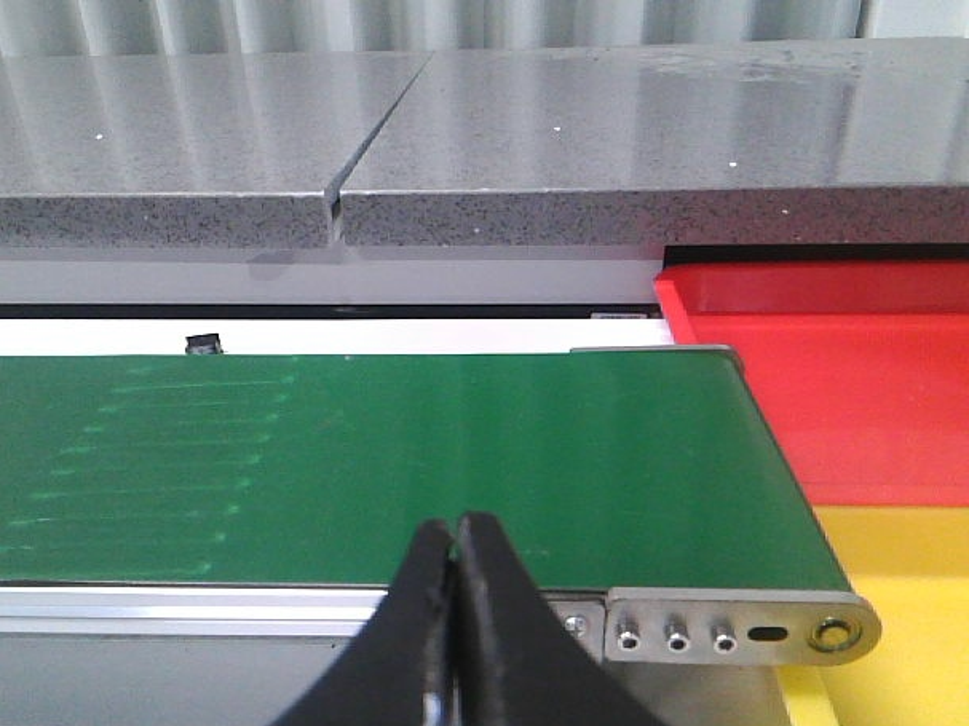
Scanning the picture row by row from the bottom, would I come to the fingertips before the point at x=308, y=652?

No.

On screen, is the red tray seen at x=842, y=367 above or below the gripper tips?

Above.

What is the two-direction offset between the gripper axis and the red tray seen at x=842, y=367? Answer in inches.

9.1 inches right / 3.9 inches down.

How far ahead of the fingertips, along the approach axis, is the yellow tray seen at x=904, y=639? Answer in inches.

About 5.9 inches.

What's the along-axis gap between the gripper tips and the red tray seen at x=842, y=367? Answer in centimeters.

About 35.5 centimeters.

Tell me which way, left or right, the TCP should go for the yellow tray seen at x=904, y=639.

Right.

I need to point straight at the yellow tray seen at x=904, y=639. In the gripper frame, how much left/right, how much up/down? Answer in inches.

6.6 inches right / 5.3 inches down.

